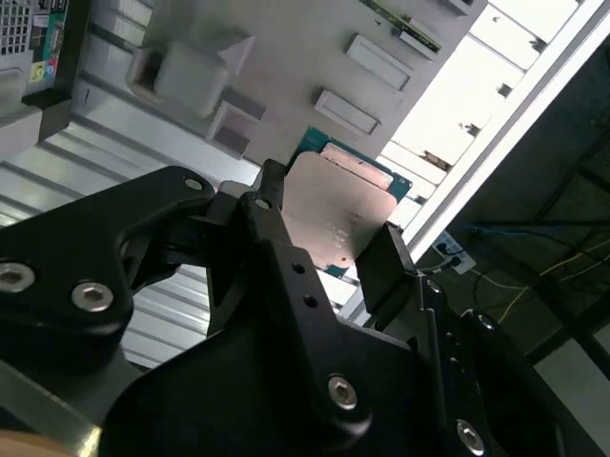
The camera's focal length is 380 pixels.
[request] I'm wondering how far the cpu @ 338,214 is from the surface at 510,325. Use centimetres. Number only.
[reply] 169.4
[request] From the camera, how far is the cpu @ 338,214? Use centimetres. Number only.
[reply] 14.6
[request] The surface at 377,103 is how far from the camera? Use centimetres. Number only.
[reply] 31.9
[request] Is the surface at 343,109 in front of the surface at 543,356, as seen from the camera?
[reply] Yes.
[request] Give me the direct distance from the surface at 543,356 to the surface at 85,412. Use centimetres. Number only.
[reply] 197.5
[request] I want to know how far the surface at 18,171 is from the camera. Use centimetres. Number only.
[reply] 36.1
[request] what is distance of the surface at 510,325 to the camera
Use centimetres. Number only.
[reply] 155.3
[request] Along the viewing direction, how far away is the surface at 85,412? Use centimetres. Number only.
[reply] 5.4
